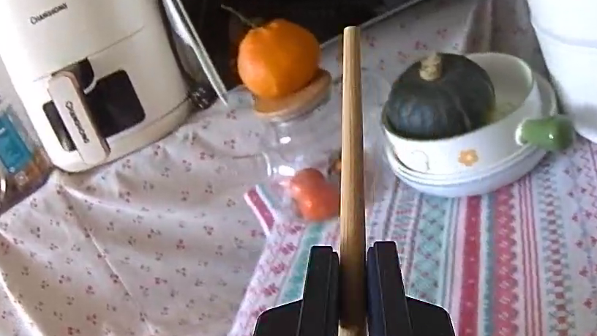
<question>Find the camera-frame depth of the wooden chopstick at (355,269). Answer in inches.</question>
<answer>The depth is 4.8 in.</answer>
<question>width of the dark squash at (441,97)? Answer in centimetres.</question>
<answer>About 9.9 cm, judging by the image.</answer>
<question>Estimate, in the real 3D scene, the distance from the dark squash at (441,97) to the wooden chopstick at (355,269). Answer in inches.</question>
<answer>Around 14.3 in, point to point.</answer>
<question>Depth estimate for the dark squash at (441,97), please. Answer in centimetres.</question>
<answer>It's about 47.5 cm away.</answer>
